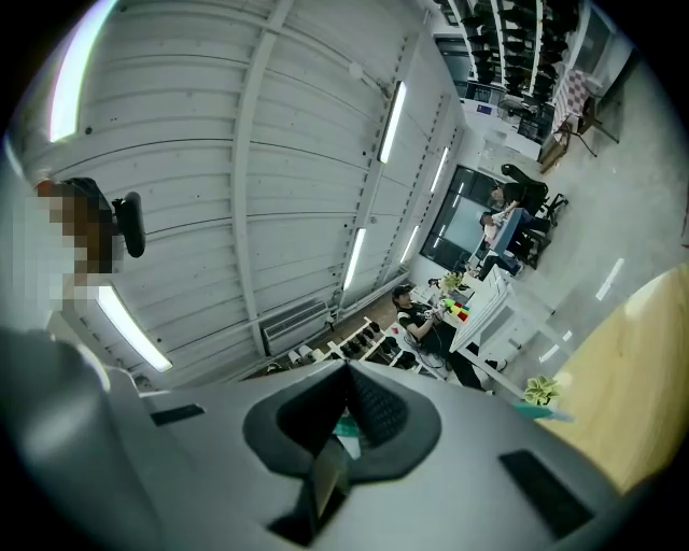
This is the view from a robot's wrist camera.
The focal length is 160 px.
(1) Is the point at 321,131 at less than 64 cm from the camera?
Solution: no
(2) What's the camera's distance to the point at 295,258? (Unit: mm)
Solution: 2380 mm
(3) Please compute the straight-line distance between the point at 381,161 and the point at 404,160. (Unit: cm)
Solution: 146.0 cm
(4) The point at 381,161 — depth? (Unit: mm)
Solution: 1902 mm
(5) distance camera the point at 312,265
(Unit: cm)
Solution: 273.6 cm
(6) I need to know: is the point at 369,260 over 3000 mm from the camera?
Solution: yes
